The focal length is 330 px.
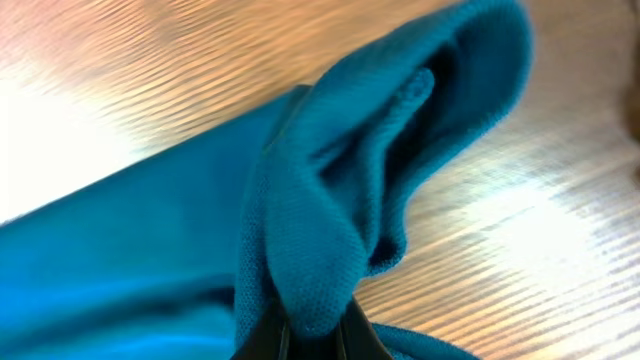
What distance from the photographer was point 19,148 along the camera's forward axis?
0.575 feet

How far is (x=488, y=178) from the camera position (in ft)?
0.618

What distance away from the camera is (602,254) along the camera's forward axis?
0.202 m

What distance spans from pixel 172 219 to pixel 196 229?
14 mm

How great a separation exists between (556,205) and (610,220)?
37 mm

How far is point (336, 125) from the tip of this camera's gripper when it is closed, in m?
0.085

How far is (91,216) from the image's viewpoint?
17.8cm

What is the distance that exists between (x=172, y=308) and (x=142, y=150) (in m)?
0.093

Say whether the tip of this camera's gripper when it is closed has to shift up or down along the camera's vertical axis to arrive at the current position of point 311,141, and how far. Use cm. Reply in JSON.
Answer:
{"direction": "up", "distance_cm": 5.2}

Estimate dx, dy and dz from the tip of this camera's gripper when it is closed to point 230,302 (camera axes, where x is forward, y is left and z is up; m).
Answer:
(0.092, 0.050, -0.036)

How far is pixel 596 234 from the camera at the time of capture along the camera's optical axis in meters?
0.199

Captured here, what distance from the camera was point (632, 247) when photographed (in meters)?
0.202

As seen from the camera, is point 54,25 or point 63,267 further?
point 63,267

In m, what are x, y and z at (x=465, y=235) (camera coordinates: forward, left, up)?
(0.196, -0.090, -0.034)

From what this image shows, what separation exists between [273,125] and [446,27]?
100 mm

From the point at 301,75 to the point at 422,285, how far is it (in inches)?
5.74

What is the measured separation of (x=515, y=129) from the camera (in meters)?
0.182

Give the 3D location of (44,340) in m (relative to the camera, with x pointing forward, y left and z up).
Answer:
(0.194, 0.164, -0.097)

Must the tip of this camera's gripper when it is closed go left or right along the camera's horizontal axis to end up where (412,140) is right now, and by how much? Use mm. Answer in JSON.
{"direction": "right", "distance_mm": 53}

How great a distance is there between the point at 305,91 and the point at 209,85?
0.168ft

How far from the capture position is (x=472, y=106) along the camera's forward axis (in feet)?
0.574

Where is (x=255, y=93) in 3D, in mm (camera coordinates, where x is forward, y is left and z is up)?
(173, 33, 46)

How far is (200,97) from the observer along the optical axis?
0.566 feet

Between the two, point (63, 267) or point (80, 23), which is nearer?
point (80, 23)
